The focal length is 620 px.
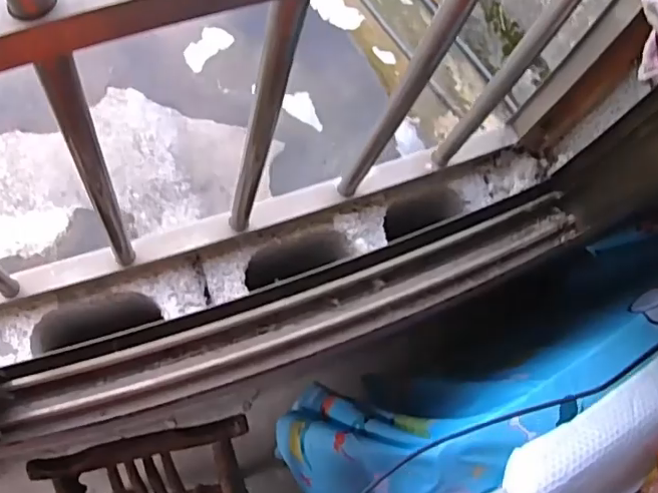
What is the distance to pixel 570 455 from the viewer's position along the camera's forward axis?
60.4 cm

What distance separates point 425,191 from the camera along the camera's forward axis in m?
0.688

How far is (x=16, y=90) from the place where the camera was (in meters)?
1.821

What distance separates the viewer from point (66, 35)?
21.0cm

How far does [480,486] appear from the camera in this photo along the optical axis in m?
0.693

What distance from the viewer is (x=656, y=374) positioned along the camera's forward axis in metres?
0.679

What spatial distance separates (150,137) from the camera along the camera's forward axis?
1.901 meters

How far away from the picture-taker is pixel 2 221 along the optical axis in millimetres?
1696
